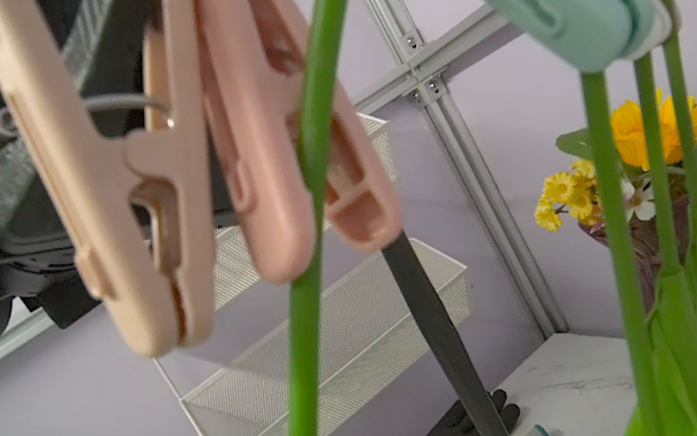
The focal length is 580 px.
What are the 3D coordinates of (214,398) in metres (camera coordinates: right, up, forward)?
(-0.152, -0.189, 0.626)

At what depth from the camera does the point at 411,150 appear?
31.77 inches

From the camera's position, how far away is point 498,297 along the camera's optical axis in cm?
83.5

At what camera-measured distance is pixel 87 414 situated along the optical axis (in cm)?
60.9

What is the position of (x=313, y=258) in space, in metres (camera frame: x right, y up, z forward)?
(-0.005, -0.005, 0.081)

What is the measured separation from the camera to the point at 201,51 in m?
0.089

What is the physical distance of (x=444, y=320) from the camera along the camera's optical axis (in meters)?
0.357

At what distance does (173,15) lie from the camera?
0.281ft

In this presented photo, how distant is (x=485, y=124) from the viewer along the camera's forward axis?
0.782 m

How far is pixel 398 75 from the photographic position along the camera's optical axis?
2.580 feet

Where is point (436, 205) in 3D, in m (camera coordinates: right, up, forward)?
(0.116, 0.013, 0.813)

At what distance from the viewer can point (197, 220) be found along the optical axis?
8.0 centimetres
